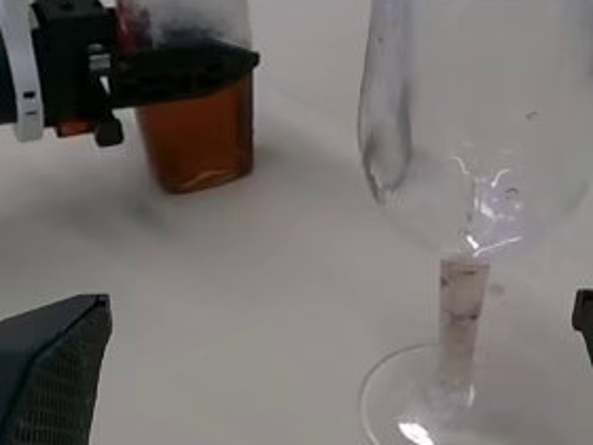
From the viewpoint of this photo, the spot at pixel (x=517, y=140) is 20.4 centimetres away.
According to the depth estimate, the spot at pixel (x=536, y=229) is 22.5 centimetres from the camera.
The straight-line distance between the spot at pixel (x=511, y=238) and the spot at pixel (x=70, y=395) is 16.1 centimetres.
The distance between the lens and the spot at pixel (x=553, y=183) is 21.5 centimetres.
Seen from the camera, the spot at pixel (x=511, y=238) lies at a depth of 22.4 centimetres.
